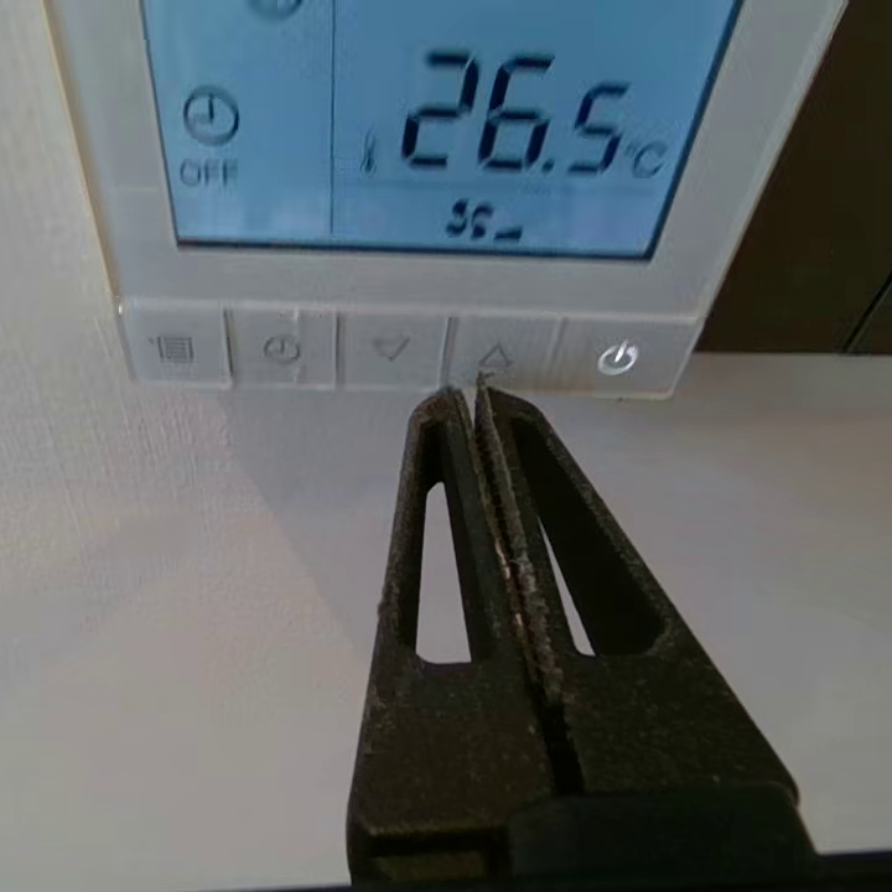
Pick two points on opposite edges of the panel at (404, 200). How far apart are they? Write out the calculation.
Physical span ≈ 8.4 cm
Opposite edges: (91, 200), (758, 200)
Span in pixels = 758 - 91 = 667 px
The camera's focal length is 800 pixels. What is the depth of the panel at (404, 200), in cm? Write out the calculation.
Distance from the camera = focal length × physical span / span in pixels = 800 × 8.4 / 667 = 10.1 cm
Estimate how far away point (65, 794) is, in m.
0.27
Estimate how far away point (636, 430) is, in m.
0.16
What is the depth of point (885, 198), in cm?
10.9
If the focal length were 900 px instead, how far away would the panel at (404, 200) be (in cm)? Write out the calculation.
Distance from the camera = focal length × physical span / span in pixels = 900 × 8.4 / 667 = 11.3 cm
